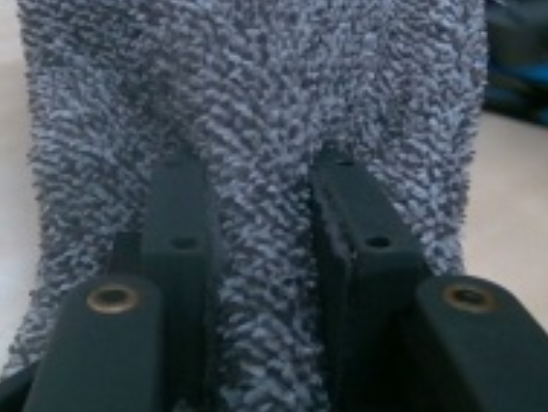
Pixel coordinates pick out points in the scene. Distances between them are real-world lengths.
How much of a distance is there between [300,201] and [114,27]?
1.49 inches

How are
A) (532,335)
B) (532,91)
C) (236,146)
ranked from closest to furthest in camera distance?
(532,335), (236,146), (532,91)

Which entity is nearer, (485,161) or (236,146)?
(236,146)

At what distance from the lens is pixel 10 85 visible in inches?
6.77

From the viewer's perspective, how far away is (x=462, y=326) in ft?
0.23

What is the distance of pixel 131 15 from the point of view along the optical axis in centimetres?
9.0

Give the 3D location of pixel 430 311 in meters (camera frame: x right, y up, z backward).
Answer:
(0.016, -0.011, -0.071)

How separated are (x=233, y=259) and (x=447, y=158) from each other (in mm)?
39

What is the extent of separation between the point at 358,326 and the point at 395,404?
1.2 cm

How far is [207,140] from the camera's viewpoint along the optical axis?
0.291ft

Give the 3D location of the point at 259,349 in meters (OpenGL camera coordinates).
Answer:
(-0.002, -0.018, -0.080)

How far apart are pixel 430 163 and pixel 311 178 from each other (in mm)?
21

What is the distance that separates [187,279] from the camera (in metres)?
0.07

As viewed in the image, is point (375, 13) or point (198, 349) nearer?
point (198, 349)

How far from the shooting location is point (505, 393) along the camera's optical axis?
2.37 inches

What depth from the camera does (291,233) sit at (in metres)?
0.09

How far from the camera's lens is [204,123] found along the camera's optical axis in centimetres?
8.9

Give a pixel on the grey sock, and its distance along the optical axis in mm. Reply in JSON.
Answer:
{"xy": [250, 30], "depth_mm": 92}
